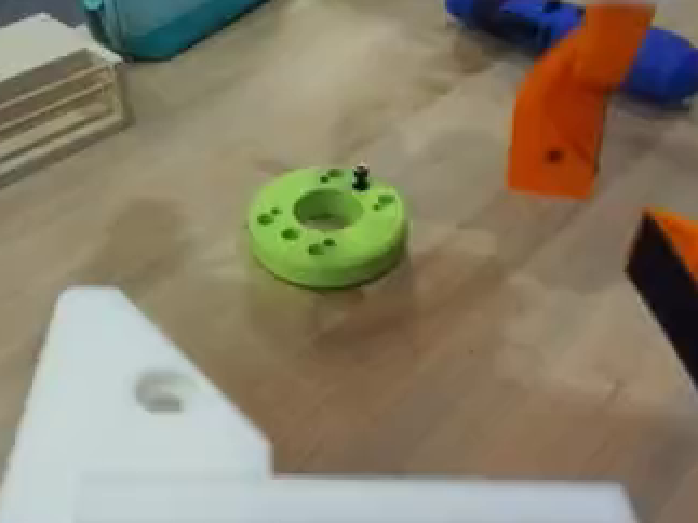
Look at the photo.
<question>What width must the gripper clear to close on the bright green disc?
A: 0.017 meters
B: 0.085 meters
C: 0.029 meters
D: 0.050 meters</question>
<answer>B: 0.085 meters</answer>
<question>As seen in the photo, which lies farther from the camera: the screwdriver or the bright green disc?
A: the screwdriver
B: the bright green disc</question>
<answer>A: the screwdriver</answer>
